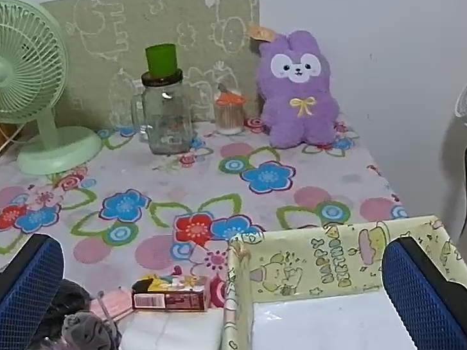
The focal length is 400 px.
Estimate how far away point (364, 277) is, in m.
0.34
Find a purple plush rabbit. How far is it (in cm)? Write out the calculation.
Location: (301, 109)
Edge pixels: (261, 94), (329, 85)
Apparent size = sqrt((329 - 261)^2 + (94 - 85)^2) = 69 px
Real size: about 12.2 cm
Depth = focal length * real size / apparent size = 400 * 12.2 / 69 = 70.7 cm
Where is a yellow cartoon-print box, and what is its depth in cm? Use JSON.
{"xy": [333, 260], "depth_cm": 33.4}
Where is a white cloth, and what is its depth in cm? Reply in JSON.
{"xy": [176, 338], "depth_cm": 31.4}
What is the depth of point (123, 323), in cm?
35.9
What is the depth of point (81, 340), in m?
0.29
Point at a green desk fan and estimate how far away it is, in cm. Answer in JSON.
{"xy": [5, 45], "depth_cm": 52.0}
